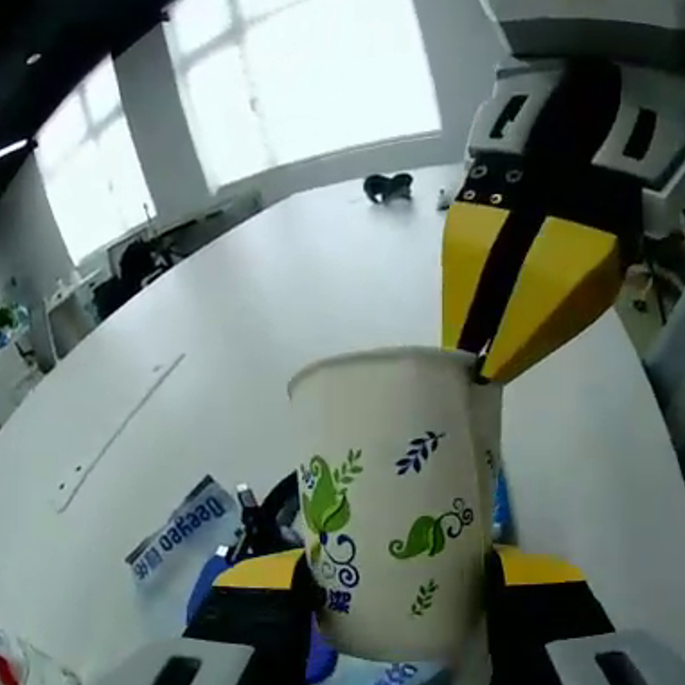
The real-world width of the paper cup located at [394, 425] is close to 5.2 centimeters.
